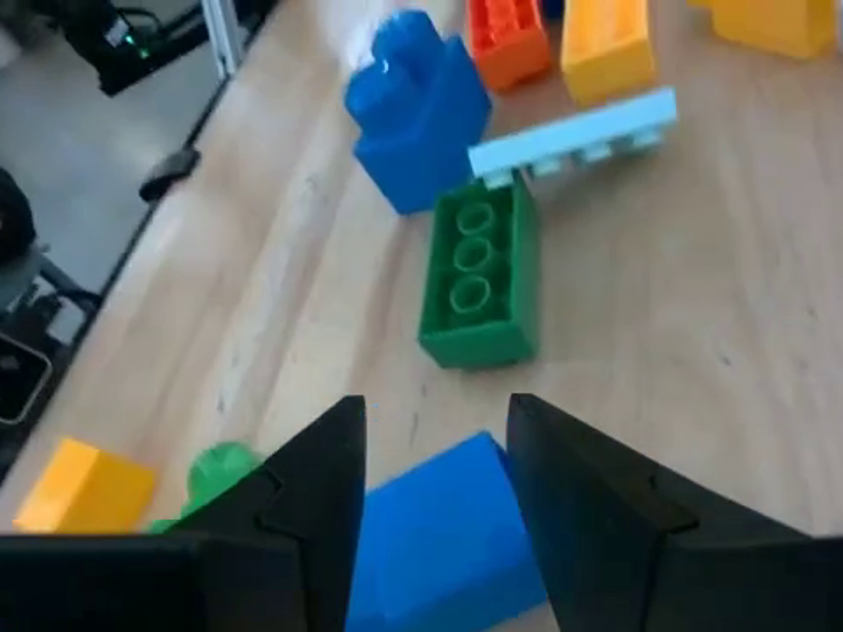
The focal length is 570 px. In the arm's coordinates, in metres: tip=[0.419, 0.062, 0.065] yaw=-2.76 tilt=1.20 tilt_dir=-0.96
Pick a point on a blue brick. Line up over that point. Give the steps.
Blue brick: at (434, 538)
Where the gripper would land: (497, 484)
Gap right in the picture ≈ -0.017 m
Gap up in the picture ≈ -0.008 m
Picture right, in the arm's axes = (cos(yaw), sin(yaw)) = (cos(-2.76), sin(-2.76)) = (-0.928, -0.372)
Picture up, in the arm's axes = (-sin(yaw), cos(yaw)) = (0.372, -0.928)
Move = gap right × picture right + gap up × picture up = -0.017 × (-0.928, -0.372) + (-0.008) × (0.372, -0.928) = (0.013, 0.014) m
Goal = tip + move = (0.419, 0.062) + (0.013, 0.014) = (0.432, 0.076) m
Length of the move = √(0.013² + 0.014²) = 0.019 m
Lined up to begin with (within 0.02 m)? 0.019 < 0.02, so yes
